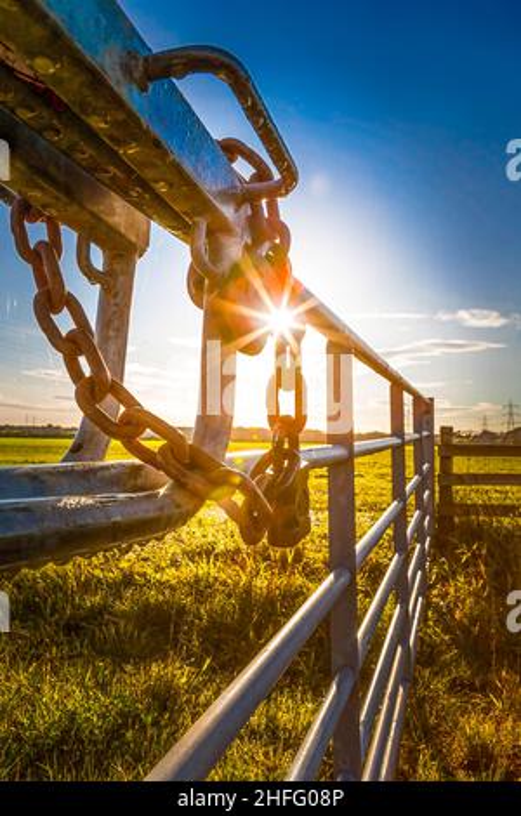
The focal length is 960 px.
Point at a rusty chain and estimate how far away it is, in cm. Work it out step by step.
Position in the image: (237, 330)
Endpoints: (18, 198), (296, 542)
Size in the image = √((296 - 18)² + (542 - 198)²) = 442 px
Actual size ≈ 26.0 cm
Distance = focal length × actual size / size in the image = 960 × 26.0 / 442 = 56.5 cm
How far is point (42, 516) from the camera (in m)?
0.418
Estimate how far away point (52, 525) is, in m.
0.420
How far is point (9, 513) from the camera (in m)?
0.407
